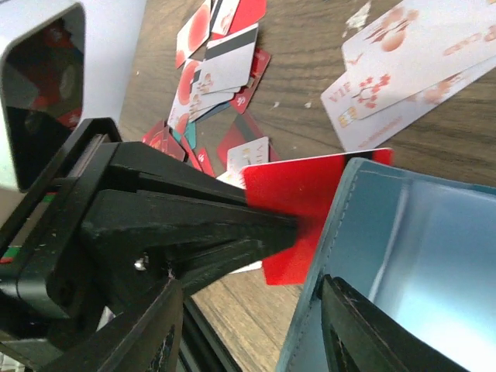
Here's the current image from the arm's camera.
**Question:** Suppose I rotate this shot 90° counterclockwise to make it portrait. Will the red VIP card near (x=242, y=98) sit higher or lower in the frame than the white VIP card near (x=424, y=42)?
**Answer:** Lower.

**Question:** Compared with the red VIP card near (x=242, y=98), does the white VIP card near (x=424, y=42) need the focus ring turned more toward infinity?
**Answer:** No.

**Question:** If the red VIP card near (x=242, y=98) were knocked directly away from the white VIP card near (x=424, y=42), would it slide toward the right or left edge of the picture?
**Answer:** Left.

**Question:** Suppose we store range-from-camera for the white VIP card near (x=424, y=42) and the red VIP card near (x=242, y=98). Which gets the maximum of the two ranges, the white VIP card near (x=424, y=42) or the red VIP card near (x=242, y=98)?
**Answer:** The red VIP card.

